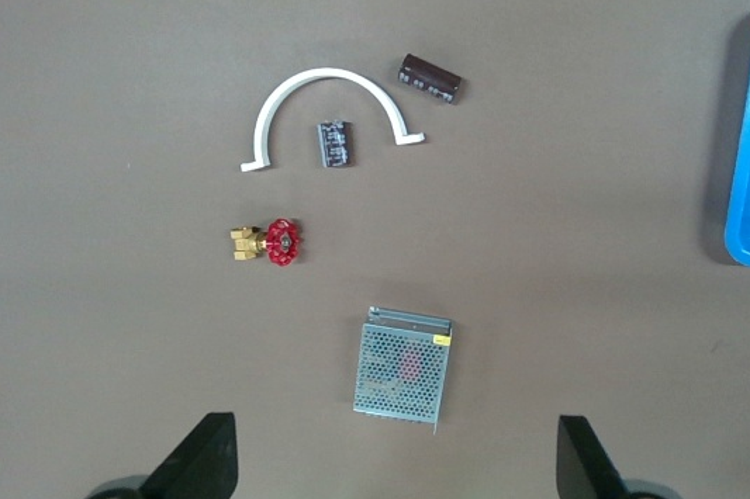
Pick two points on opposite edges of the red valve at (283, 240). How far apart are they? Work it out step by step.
Actual span ≈ 5.1 cm
Endpoints: (283, 218), (283, 264)
Span in the image = 264 - 218 = 46 px
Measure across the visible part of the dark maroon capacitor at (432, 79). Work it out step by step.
Actual span ≈ 6.3 cm
Endpoints: (401, 65), (457, 90)
Span in the image = sqrt((457 - 401)^2 + (90 - 65)^2) = 61 px
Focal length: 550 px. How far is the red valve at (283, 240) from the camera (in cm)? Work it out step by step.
Distance = focal length * actual span / span in the image = 550 * 5.1 / 46 = 61.0 cm
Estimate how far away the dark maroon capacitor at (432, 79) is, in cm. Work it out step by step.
Distance = focal length * actual span / span in the image = 550 * 6.3 / 61 = 56.8 cm
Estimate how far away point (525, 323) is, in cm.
63.3
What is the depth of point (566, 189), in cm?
59.7
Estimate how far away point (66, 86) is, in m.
0.607
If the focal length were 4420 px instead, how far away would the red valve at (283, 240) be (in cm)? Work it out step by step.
Distance = focal length * actual span / span in the image = 4420 * 5.1 / 46 = 490.0 cm
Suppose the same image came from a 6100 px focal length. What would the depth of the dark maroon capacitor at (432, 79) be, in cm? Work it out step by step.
Distance = focal length * actual span / span in the image = 6100 * 6.3 / 61 = 630.0 cm
